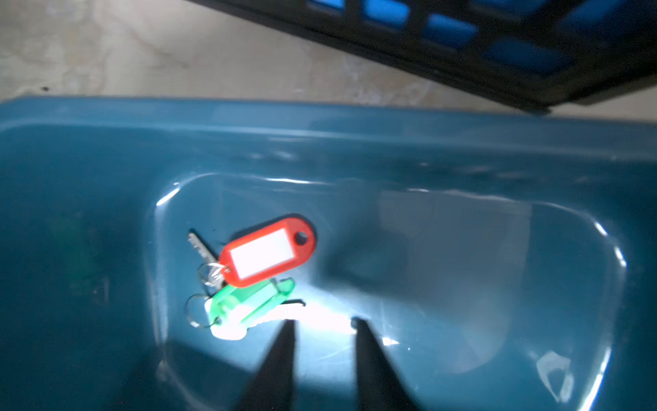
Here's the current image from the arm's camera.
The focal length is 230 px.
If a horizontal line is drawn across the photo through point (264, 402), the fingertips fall above it.
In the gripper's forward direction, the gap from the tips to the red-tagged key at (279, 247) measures 3 centimeters.
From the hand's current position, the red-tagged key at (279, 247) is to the left.
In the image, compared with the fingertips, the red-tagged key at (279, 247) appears higher.
